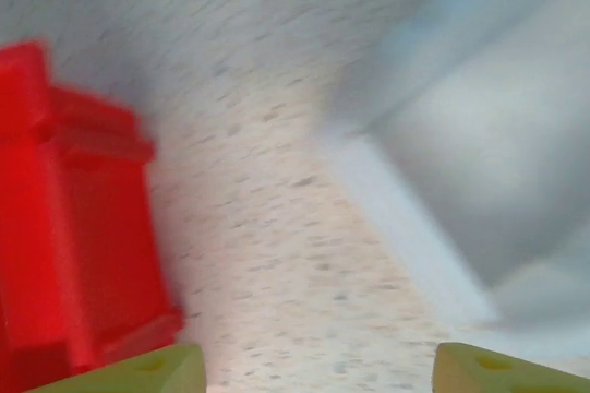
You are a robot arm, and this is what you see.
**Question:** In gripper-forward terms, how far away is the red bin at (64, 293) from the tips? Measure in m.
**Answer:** 0.053

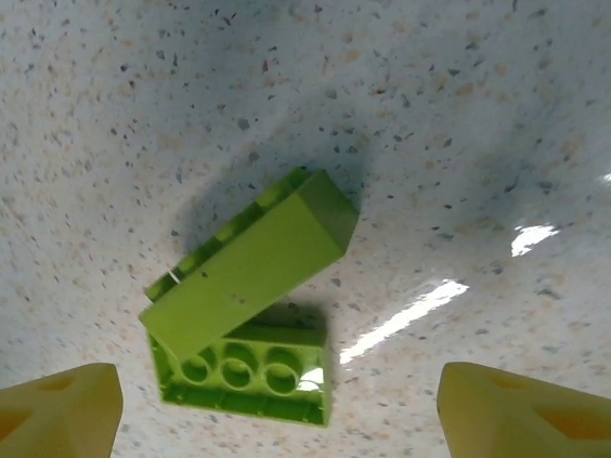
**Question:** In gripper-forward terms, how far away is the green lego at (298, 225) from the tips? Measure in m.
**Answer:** 0.022

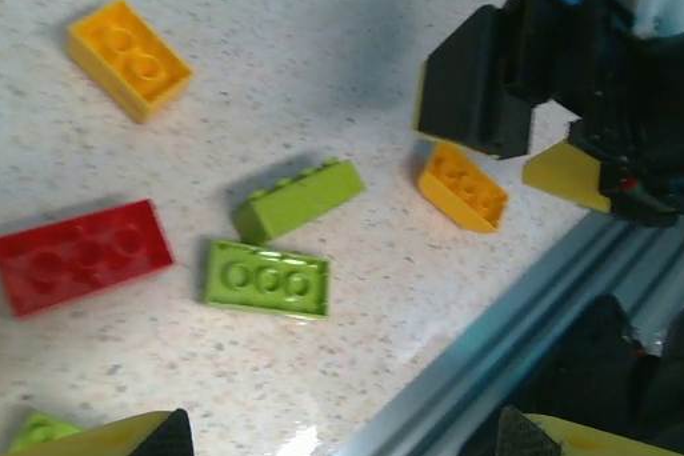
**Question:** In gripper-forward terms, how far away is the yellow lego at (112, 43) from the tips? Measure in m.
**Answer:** 0.189

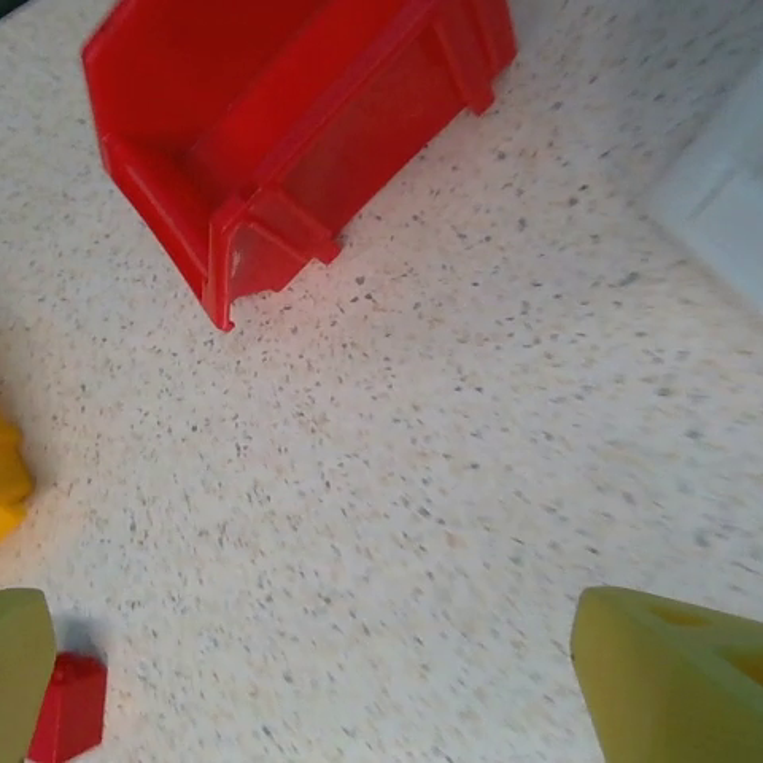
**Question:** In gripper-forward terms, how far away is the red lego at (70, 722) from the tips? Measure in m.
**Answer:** 0.127

